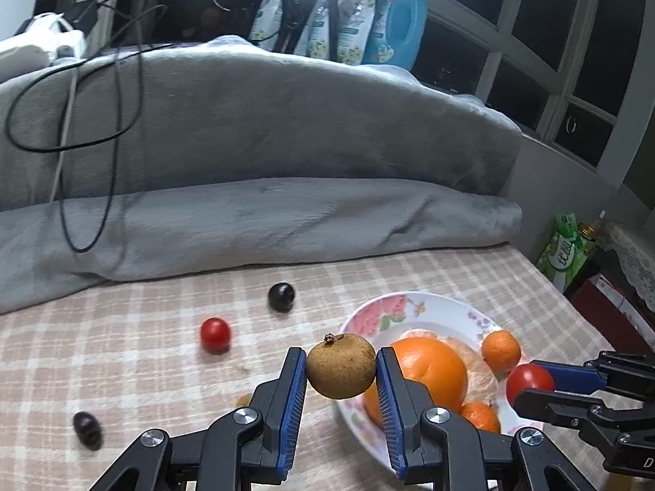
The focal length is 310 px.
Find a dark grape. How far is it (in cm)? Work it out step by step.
Location: (280, 295)
Edges: (281, 282), (281, 313)
Apparent size = 313 − 282 = 31 px
Actual size ≈ 2.7 cm
Distance from the camera = focal length × actual size ÷ apparent size = 310 × 2.7 ÷ 31 = 27.0 cm
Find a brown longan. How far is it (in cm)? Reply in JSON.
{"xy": [341, 366], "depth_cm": 10.9}
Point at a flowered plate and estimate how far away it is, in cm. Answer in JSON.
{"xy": [379, 312], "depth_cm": 25.6}
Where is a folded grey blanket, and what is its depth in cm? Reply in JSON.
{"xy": [226, 223], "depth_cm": 26.7}
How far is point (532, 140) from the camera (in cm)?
44.3
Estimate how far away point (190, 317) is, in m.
0.237
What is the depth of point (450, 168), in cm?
40.5
